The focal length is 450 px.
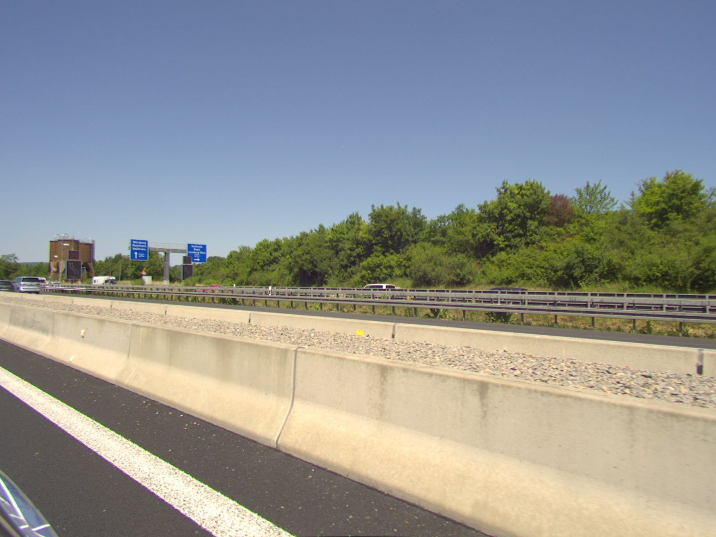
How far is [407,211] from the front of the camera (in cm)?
6419

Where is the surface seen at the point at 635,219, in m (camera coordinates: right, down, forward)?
(24.96, -4.24, 40.12)

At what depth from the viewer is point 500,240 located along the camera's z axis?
48573 millimetres

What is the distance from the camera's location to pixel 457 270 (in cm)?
4927

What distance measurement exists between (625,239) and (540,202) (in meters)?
10.4

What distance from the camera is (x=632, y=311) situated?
607 inches

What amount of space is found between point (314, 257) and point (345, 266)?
7866 millimetres

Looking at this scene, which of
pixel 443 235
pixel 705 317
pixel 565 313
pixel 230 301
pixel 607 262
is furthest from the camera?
pixel 443 235

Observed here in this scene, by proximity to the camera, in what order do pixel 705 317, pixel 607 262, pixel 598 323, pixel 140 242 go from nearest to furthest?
1. pixel 705 317
2. pixel 598 323
3. pixel 607 262
4. pixel 140 242

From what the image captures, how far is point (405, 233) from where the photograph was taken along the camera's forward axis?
60322mm

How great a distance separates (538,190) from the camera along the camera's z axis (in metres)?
48.4

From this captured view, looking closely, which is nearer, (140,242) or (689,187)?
(689,187)

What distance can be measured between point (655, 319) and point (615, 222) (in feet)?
106

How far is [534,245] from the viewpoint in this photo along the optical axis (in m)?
46.4

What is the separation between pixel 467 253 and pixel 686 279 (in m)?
22.8

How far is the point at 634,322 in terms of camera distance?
17.4 m

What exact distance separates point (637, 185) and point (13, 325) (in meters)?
52.8

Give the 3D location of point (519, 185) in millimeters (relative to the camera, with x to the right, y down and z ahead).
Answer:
(17893, -8867, 49371)

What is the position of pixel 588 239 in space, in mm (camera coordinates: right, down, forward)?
(21505, -2624, 41588)

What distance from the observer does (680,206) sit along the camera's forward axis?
3924 cm

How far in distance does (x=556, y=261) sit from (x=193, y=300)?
1273 inches

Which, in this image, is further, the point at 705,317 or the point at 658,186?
the point at 658,186
